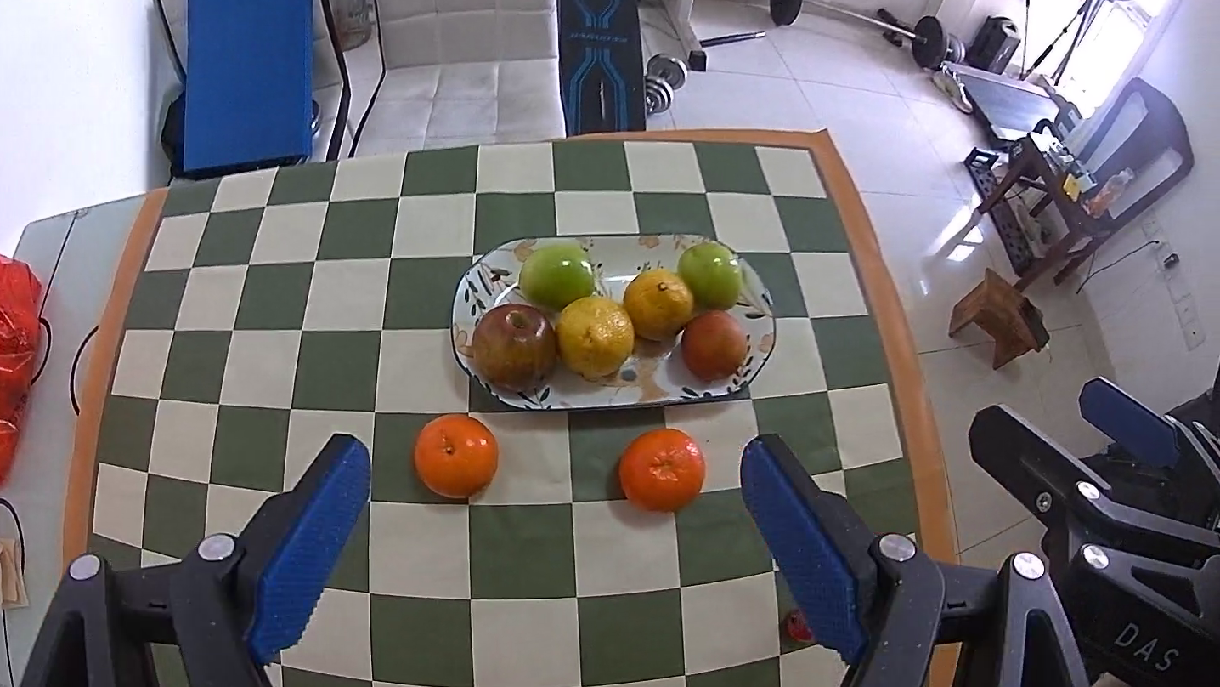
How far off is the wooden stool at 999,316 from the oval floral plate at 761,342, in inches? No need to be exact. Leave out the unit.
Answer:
50
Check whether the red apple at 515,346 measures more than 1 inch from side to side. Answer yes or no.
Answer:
Yes.
